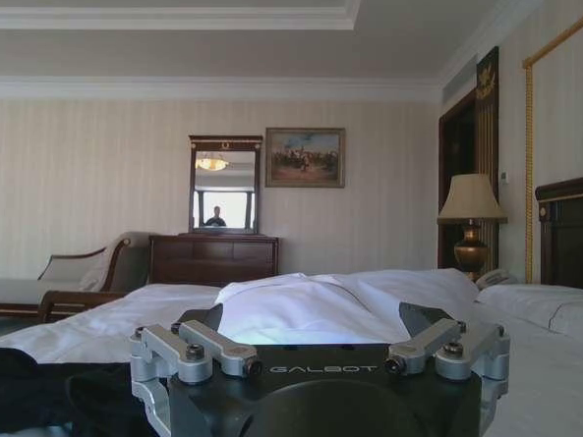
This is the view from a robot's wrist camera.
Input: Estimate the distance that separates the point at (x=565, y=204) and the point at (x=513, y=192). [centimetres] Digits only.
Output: 56
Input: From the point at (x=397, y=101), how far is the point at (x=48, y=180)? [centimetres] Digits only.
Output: 365
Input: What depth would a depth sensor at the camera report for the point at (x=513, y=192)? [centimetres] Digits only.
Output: 245
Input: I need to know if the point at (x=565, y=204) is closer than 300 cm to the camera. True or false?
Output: true
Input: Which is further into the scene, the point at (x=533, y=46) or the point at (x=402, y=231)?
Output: point at (x=402, y=231)
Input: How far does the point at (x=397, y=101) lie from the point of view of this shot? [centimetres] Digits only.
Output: 390
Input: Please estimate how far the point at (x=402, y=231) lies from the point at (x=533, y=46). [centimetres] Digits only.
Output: 196
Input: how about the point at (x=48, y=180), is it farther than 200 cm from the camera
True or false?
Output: true
